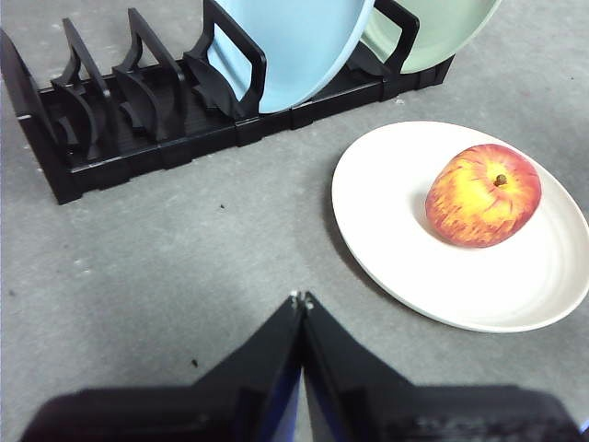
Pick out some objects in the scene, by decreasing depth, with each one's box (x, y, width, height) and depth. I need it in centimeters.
1. green plate: [361, 0, 140, 74]; 41.0 cm
2. blue plate: [208, 0, 167, 113]; 35.3 cm
3. black dish rack: [1, 0, 451, 204]; 32.6 cm
4. white plate: [332, 122, 257, 210]; 31.5 cm
5. red yellow apple: [425, 144, 116, 104]; 28.4 cm

